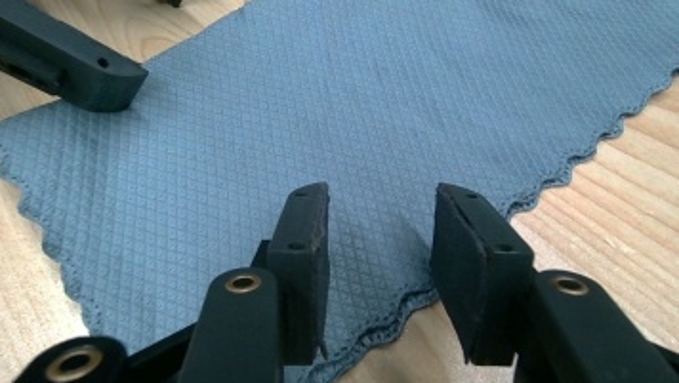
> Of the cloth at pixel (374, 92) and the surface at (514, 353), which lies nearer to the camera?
surface at (514, 353)
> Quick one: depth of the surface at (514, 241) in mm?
70
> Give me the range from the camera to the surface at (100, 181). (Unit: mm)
124
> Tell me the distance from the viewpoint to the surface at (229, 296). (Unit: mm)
63
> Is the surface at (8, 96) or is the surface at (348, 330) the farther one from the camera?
surface at (8, 96)
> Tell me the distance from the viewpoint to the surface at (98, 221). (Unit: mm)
110
